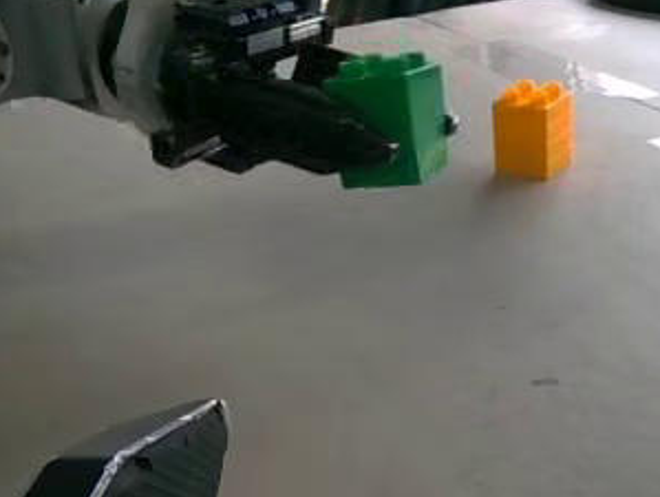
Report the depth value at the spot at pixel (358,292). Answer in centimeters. Maybe 34.9 centimeters.
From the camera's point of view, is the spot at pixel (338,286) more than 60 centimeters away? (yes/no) No
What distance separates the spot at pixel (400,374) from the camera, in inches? The depth is 11.6 inches.
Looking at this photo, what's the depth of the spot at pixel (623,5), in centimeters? Its depth is about 79.4 centimeters.
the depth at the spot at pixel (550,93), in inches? Maybe 17.1 inches.
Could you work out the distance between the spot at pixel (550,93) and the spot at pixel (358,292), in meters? About 0.161 meters, straight-line.
